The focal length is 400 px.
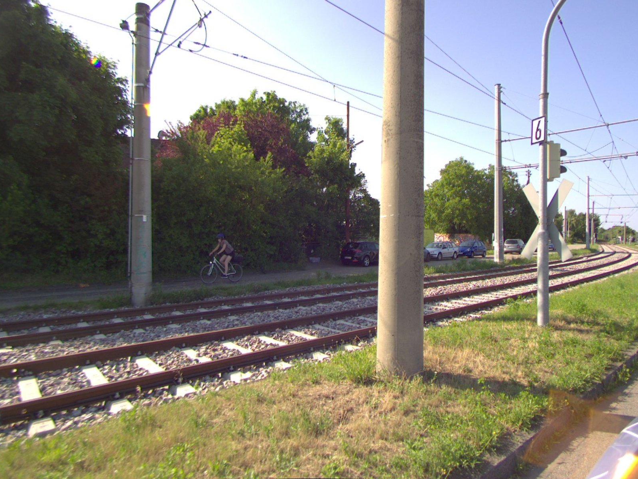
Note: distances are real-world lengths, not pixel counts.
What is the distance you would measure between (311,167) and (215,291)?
14.0 meters

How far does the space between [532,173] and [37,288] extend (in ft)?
210

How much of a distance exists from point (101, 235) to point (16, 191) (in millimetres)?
2978

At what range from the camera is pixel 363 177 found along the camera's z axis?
25485mm

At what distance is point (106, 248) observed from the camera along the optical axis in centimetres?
1546

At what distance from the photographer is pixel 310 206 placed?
22420 mm

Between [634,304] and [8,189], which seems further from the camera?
[8,189]

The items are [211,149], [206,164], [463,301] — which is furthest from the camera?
[211,149]

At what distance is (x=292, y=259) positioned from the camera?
22504 millimetres

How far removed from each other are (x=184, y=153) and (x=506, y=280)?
1482cm

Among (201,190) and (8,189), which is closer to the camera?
(8,189)

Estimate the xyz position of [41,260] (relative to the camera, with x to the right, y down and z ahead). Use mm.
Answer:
(-10357, 731, 14758)

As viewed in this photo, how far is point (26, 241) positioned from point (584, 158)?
26833 millimetres

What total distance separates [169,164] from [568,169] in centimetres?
1539

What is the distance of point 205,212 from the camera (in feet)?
54.2

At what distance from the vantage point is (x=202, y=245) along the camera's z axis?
1780 cm

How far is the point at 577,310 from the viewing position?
7.39m

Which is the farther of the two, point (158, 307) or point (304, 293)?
point (304, 293)

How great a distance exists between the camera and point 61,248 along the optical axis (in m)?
14.4

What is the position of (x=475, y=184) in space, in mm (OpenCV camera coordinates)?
(23034, -7806, 58195)

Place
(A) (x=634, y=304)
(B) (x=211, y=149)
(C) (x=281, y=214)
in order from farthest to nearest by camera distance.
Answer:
(C) (x=281, y=214) → (B) (x=211, y=149) → (A) (x=634, y=304)

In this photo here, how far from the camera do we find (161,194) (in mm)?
16865

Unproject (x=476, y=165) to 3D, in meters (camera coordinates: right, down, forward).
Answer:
(23.48, -10.61, 59.12)
